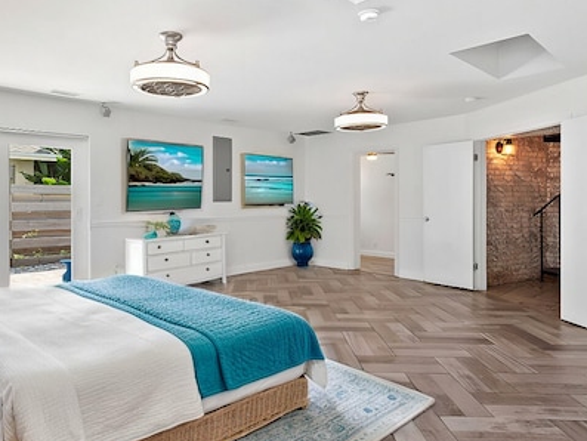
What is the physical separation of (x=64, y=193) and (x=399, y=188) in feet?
15.5

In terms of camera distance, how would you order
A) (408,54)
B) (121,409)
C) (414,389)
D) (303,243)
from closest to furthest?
(121,409), (414,389), (408,54), (303,243)

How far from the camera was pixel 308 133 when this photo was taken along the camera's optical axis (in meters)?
7.51

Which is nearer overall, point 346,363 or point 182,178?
point 346,363

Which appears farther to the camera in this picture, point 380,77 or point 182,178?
point 182,178

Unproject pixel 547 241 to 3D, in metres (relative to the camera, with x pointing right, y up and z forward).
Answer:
(3.77, -0.31, 6.95)

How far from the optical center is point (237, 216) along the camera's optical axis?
22.1ft

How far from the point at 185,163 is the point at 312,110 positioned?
1.91m

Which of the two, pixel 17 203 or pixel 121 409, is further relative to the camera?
pixel 17 203

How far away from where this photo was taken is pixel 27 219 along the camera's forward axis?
4.38 m

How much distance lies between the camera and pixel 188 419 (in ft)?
6.21

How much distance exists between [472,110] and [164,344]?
5.17m

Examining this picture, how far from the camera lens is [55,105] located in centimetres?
451

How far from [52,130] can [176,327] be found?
346 centimetres

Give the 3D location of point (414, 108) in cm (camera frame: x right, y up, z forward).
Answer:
(148, 140, 554)

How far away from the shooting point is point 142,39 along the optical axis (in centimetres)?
289

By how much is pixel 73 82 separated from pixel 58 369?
10.4 feet

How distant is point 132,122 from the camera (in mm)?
5226

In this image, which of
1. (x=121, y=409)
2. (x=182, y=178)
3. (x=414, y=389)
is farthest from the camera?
(x=182, y=178)

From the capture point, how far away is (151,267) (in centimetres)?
502

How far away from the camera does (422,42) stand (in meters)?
3.19

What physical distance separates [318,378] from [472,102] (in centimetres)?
405

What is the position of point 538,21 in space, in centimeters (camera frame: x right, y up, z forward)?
(157, 129, 295)
